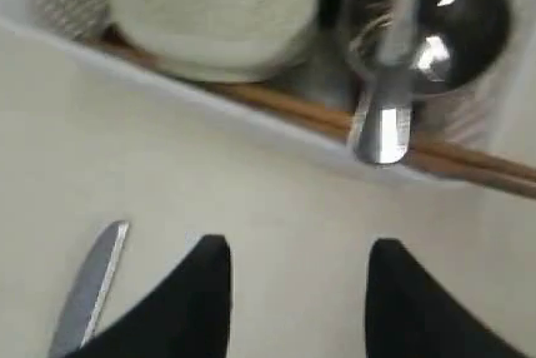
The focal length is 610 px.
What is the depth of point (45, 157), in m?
0.321
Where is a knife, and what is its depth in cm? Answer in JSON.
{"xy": [78, 321], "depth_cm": 30.1}
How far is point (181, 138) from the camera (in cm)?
31.9
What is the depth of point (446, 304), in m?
0.091
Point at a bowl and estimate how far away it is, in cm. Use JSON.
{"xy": [223, 16], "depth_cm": 23.2}
